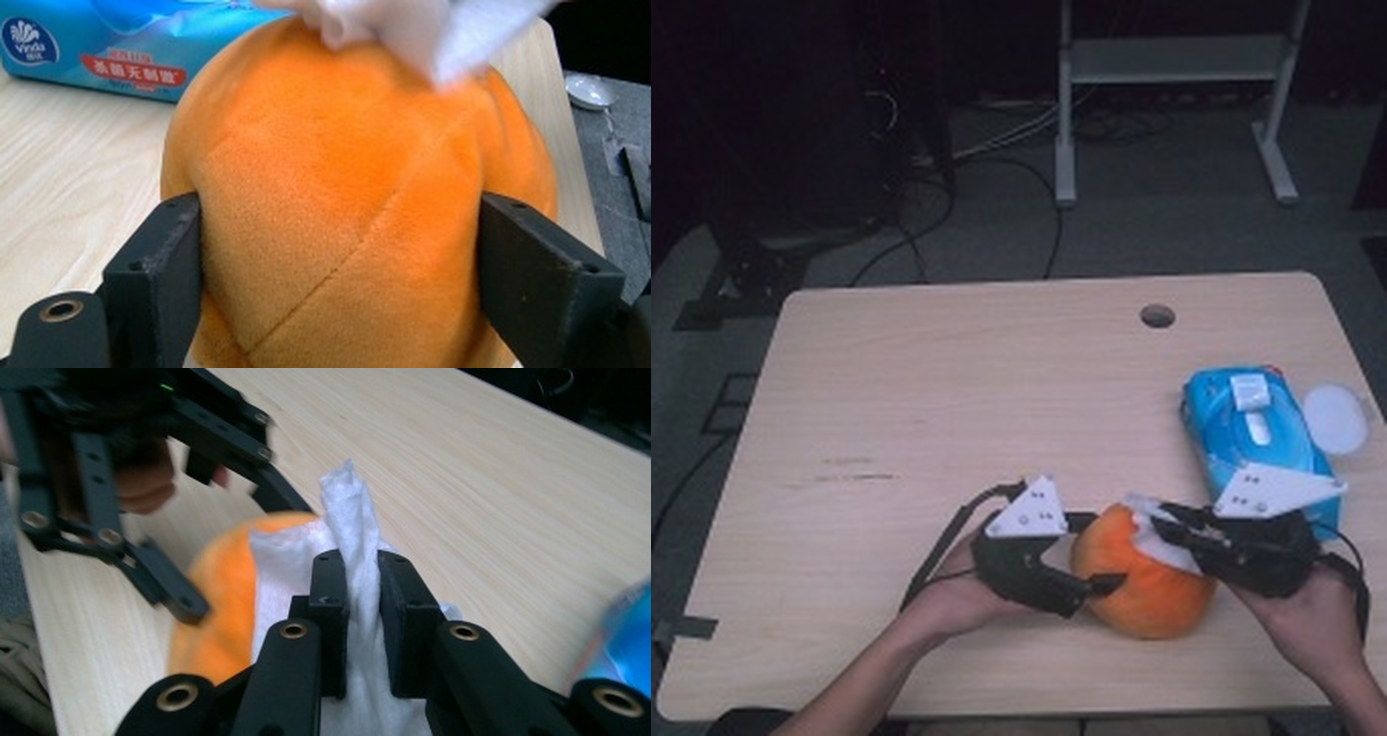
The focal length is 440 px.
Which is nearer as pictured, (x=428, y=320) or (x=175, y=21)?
(x=428, y=320)

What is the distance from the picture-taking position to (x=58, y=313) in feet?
0.204

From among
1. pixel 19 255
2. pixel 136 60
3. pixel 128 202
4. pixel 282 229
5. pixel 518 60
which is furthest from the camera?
pixel 518 60

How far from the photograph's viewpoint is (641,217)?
3.828 ft

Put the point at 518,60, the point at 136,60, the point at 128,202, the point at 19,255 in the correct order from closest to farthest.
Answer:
the point at 19,255 < the point at 128,202 < the point at 136,60 < the point at 518,60

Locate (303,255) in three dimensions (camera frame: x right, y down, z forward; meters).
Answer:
(-0.004, 0.013, 0.077)

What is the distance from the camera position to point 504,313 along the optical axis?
0.082 m

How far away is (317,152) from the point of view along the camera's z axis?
3.11 inches

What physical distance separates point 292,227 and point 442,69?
52 millimetres

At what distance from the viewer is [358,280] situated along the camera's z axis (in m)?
0.076

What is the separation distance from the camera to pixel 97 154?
0.226m

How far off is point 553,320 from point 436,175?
0.097ft

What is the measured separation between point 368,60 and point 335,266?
0.142 ft

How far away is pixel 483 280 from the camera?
0.288 ft

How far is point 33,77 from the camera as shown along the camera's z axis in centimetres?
25.7

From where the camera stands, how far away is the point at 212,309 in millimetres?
87

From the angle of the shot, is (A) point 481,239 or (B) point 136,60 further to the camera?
(B) point 136,60

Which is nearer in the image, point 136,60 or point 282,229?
point 282,229

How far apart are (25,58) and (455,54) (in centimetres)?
25.1

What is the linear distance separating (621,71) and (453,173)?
148.8cm

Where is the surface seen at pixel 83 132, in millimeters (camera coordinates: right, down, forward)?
(-134, -29, 237)

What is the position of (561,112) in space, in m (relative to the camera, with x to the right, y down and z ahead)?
(0.154, -0.047, 0.298)
